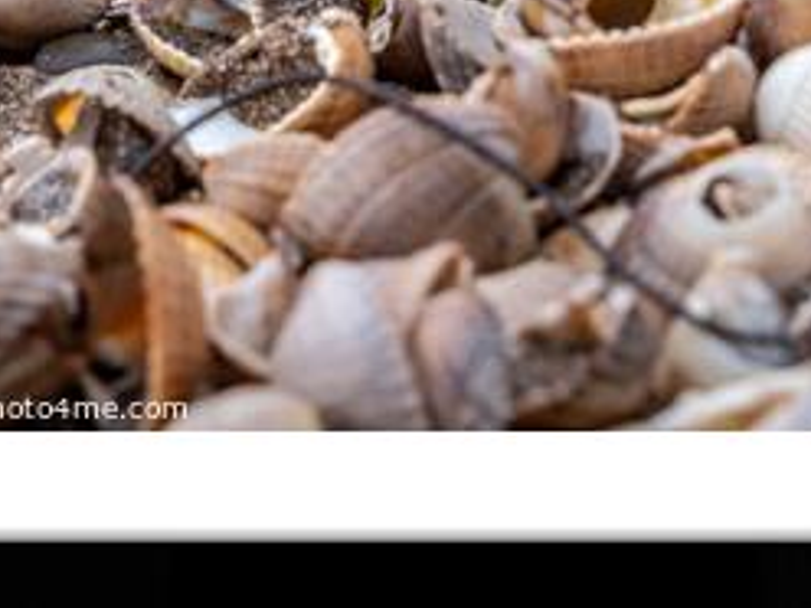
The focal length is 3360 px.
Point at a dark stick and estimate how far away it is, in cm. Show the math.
Pixel: (498, 165)
Endpoints: (230, 93), (793, 341)
Size in the image = √((793 − 230)² + (341 − 93)²) = 615 px
Physical size ≈ 9.1 cm
Distance from the camera = focal length × physical size / size in the image = 3360 × 9.1 / 615 = 49.7 cm
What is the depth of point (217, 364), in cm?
48.8
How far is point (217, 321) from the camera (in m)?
0.489
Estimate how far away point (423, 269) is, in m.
0.489
